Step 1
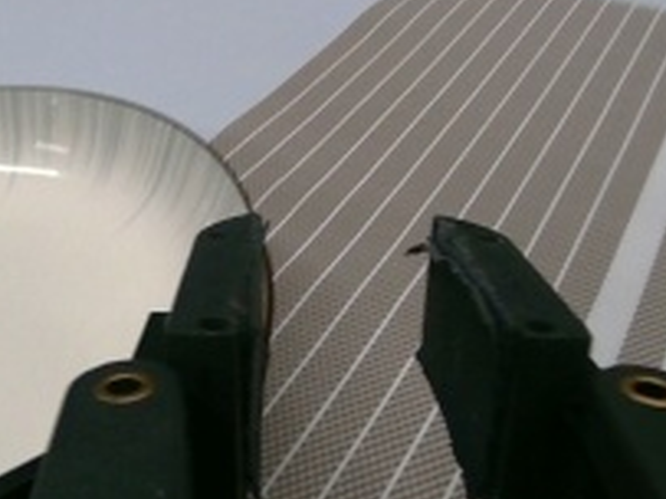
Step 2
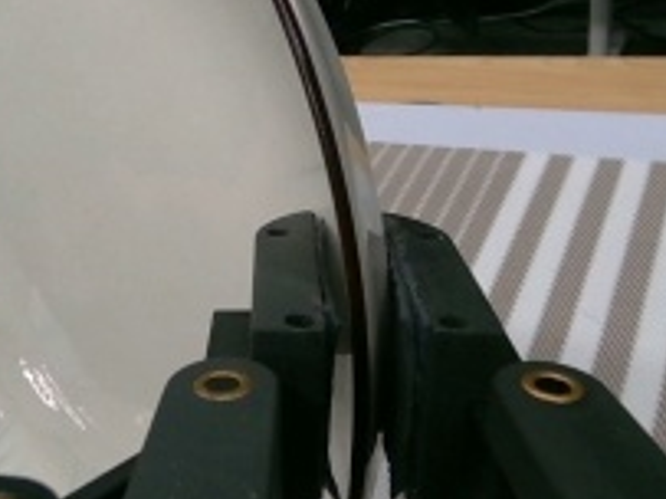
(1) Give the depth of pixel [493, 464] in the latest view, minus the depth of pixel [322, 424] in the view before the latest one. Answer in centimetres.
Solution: -11.6 cm
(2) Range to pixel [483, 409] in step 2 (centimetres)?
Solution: 7.3 cm
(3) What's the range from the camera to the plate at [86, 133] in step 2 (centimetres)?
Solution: 16.1 cm
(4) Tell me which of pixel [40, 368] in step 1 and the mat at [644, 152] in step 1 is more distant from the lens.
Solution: the mat at [644, 152] in step 1
